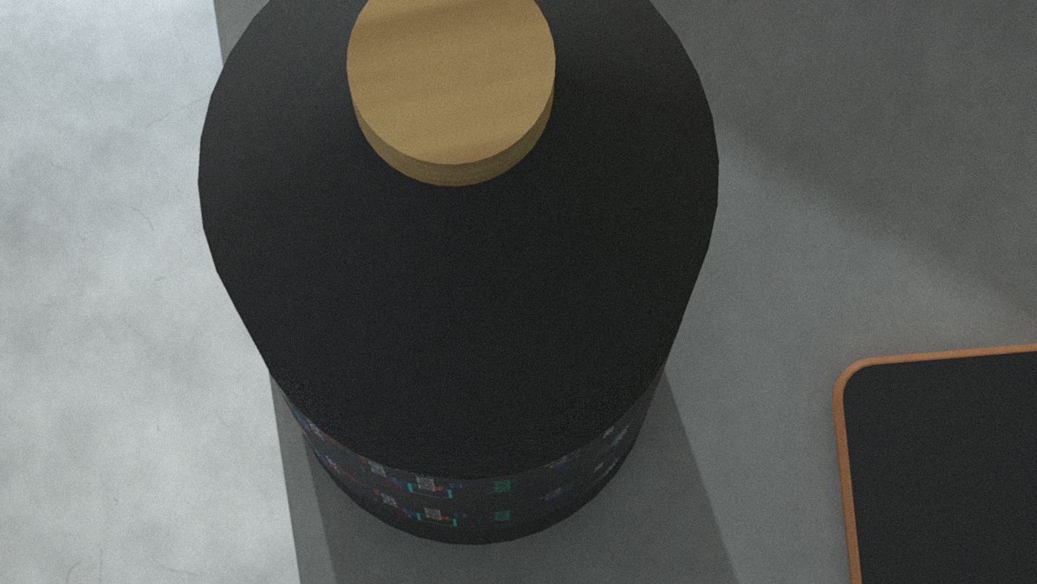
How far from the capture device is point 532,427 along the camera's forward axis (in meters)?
0.525

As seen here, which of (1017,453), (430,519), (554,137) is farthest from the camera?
(1017,453)

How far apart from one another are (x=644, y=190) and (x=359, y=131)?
5.7 cm

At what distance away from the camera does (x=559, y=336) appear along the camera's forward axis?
0.498m

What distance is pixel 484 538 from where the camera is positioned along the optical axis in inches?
28.55

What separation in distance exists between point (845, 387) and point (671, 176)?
0.810ft

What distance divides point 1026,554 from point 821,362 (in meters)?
0.067

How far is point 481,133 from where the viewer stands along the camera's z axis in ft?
1.447

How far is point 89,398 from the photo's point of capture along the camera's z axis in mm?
1503

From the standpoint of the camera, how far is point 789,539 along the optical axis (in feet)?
2.438

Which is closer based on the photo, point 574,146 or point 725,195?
point 574,146

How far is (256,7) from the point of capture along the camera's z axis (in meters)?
0.764

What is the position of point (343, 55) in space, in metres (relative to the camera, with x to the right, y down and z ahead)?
(-0.027, -0.036, 0.475)

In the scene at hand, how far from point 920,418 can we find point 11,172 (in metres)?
0.860

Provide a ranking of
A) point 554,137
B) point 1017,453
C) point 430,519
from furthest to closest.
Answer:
point 1017,453, point 430,519, point 554,137

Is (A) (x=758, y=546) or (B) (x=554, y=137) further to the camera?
(A) (x=758, y=546)

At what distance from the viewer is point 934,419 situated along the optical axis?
740 millimetres

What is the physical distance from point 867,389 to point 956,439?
0.024m

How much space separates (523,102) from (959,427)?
1.054 ft

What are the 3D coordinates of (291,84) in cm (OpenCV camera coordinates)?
(-3.6, -3.3, 49.0)

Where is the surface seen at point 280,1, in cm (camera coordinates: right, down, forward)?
(-4.0, -4.9, 52.0)

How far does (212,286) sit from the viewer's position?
151.3 cm

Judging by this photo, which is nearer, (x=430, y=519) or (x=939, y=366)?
(x=430, y=519)
